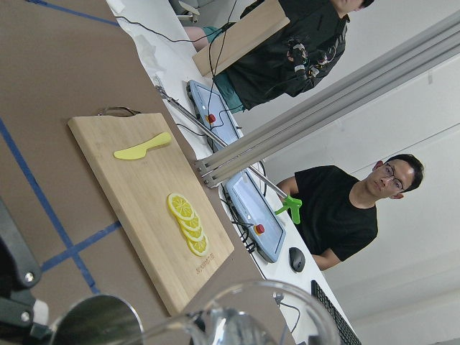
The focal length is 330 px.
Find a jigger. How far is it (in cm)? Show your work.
Pixel: (97, 320)
Edge pixels: (61, 319), (139, 319)
Size in the image = 139 - 61 = 78 px
Physical size ≈ 5.1 cm
Depth = focal length · physical size / size in the image = 330 · 5.1 / 78 = 21.6 cm
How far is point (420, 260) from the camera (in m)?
2.49
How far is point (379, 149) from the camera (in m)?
2.41
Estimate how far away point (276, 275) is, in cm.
108.4
